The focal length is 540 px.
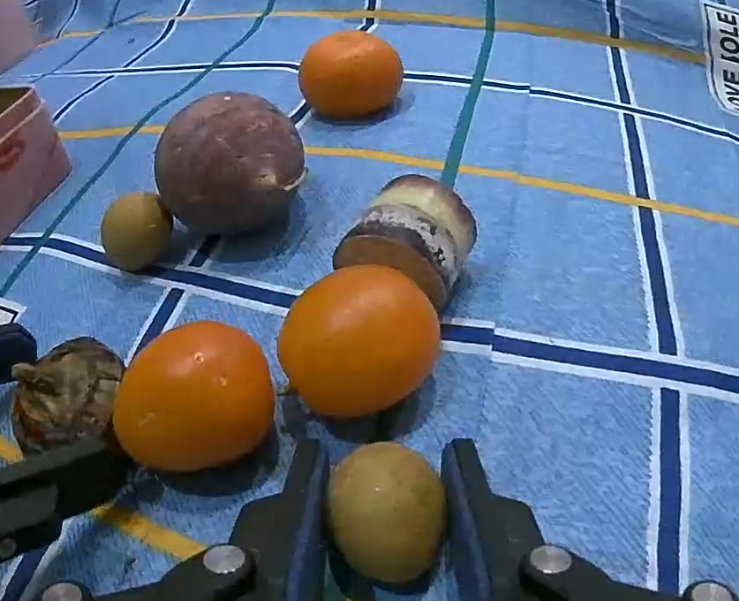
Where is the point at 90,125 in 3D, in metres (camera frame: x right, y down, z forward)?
(-0.151, -0.095, 0.256)

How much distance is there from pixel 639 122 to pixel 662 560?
0.200 metres

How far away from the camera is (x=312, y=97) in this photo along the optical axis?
23.3 cm

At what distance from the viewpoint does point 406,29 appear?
1.004 feet

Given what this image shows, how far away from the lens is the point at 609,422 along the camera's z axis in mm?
127

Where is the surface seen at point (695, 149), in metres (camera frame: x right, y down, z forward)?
(0.149, -0.070, 0.209)

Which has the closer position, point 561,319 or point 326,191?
point 561,319

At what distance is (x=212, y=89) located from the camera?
0.881 ft

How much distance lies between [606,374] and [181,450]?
0.362ft

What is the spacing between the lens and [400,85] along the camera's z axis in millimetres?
232

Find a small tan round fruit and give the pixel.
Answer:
(388, 512)

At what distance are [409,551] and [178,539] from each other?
0.188ft

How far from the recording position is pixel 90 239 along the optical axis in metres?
0.192

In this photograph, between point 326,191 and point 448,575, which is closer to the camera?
point 448,575

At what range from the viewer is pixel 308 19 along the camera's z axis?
1.067 ft

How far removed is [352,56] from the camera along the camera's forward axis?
8.69 inches

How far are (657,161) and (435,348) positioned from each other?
0.149 meters

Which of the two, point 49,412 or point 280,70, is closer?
point 49,412
